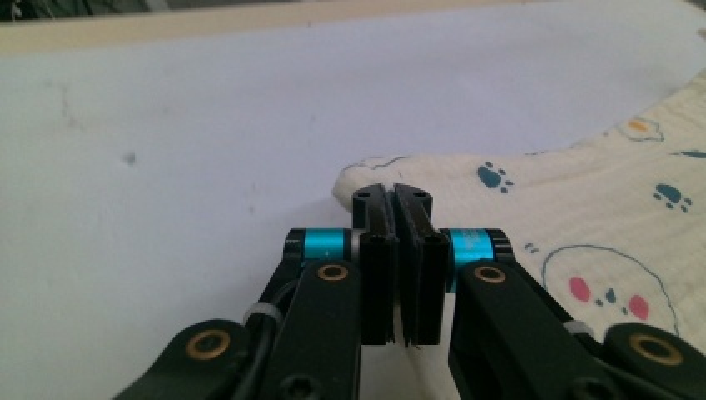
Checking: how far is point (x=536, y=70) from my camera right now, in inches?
9.7 inches.

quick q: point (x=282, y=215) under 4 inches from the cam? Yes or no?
No.

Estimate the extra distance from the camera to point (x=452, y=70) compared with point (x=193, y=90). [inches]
1.8 inches.

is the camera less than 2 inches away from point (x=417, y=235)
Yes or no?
No.

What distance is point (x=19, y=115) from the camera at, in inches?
6.3 inches.

